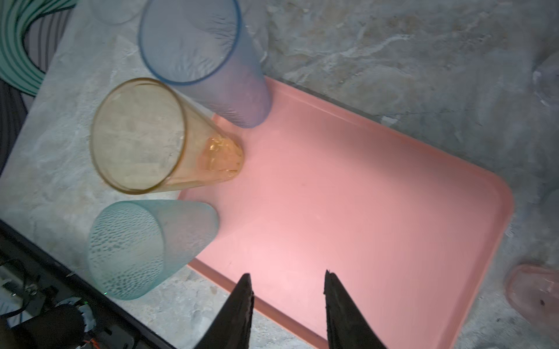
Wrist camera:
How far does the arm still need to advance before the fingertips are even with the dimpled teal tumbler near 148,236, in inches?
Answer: 2.5 in.
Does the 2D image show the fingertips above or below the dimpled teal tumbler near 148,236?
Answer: Below.
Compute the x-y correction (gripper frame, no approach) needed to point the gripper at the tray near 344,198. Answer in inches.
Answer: 3.1 in to the right / 2.2 in down.
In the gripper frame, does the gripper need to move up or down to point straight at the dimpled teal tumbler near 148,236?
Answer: Down.
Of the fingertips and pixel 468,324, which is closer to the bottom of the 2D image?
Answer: Pixel 468,324.
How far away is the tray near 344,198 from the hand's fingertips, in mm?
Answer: 185 mm.
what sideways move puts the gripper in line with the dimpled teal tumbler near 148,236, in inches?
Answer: 4.6 in to the left.
